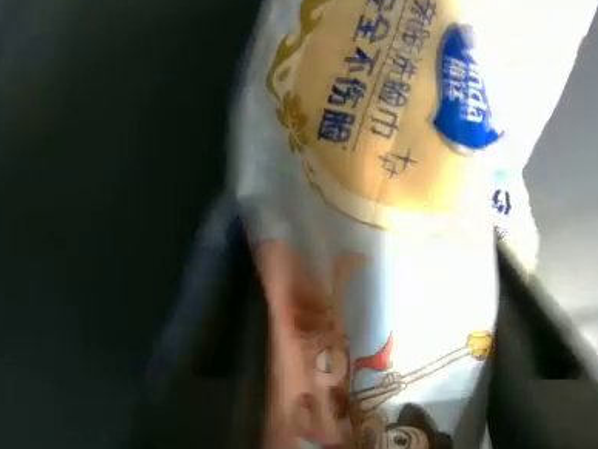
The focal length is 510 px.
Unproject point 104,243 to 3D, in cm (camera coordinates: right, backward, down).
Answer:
(-8.4, -22.2, 0.8)

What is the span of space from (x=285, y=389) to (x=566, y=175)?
15.1cm

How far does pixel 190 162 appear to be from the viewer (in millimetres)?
225

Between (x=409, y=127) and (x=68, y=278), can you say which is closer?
(x=409, y=127)

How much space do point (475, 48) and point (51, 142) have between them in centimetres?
20.0

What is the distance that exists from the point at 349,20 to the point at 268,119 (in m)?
0.022

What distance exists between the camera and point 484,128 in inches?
3.10

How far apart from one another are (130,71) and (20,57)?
4.9 centimetres

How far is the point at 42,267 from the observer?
8.68 inches

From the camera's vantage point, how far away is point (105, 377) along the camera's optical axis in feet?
0.701

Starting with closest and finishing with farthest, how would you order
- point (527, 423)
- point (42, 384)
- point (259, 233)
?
point (527, 423) < point (259, 233) < point (42, 384)

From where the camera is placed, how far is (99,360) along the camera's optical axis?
215 millimetres

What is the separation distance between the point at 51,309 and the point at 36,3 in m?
0.137

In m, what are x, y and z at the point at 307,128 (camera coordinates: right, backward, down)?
(0.002, -0.090, -0.017)

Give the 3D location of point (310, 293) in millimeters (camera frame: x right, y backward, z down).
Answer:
(2, -87, 12)

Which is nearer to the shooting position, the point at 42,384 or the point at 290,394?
the point at 290,394

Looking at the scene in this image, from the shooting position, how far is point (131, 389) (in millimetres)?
213

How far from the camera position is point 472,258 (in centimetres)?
7.9

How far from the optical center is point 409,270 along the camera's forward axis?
79mm

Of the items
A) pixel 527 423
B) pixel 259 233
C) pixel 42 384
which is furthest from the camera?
pixel 42 384

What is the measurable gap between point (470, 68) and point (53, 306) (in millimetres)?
200

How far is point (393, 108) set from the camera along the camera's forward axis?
0.083m

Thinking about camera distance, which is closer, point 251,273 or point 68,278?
point 251,273
